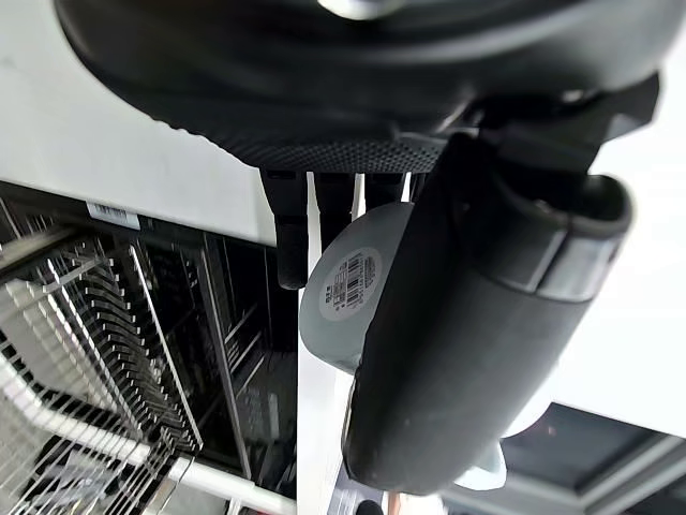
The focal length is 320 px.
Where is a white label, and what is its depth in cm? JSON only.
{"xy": [351, 283], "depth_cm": 10.3}
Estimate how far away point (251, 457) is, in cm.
54.3
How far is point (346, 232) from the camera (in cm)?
11.9
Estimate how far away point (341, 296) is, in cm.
10.4
